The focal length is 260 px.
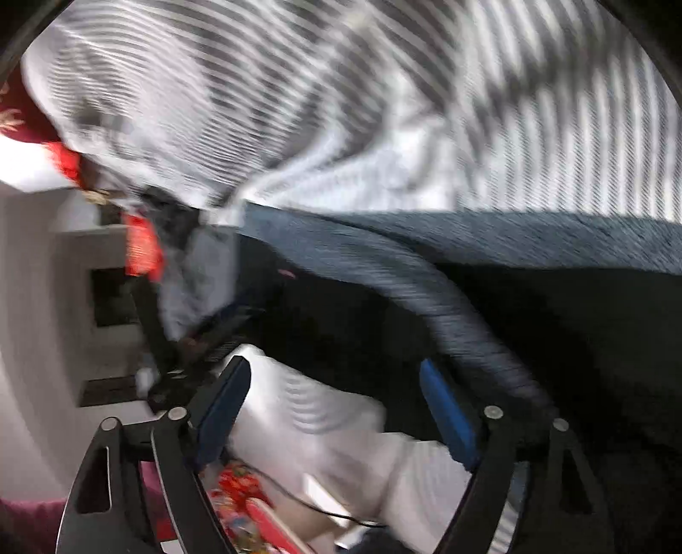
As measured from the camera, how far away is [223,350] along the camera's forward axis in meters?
0.200

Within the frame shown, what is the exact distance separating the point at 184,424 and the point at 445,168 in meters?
0.210

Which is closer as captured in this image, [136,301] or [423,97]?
[423,97]

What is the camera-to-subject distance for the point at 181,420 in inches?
2.63

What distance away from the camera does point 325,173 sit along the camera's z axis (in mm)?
266

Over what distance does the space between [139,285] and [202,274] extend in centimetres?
52.2

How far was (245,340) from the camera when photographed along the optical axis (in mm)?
221

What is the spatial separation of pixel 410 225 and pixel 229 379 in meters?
0.171

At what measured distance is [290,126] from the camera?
0.213 metres

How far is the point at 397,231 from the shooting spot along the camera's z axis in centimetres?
20.5

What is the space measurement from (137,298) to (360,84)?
240 mm

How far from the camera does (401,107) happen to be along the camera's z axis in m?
0.147

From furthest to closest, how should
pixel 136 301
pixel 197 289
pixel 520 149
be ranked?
pixel 197 289 → pixel 136 301 → pixel 520 149

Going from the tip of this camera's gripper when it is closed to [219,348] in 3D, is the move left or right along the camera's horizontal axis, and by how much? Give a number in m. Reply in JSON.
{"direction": "left", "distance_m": 0.097}

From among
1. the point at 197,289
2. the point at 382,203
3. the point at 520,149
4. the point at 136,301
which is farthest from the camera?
the point at 197,289

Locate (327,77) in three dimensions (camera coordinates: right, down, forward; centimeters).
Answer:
(-0.7, -15.6, 14.5)

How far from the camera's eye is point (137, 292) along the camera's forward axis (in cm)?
16.7

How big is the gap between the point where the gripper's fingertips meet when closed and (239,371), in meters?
0.050

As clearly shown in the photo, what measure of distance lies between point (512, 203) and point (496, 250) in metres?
0.034

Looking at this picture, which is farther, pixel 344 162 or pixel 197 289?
pixel 197 289

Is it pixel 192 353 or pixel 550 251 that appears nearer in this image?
pixel 550 251

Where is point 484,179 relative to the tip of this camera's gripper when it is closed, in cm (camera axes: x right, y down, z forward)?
(9.7, -11.0, 1.4)

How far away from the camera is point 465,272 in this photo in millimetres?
164

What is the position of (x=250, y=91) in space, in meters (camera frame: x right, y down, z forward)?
(-0.075, -0.174, 0.171)

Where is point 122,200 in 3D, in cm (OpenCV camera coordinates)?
(-107.8, -45.8, 93.3)

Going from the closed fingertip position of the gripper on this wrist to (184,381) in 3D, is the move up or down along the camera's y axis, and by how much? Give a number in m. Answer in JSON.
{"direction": "down", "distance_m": 0.036}

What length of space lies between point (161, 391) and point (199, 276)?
1.873 ft
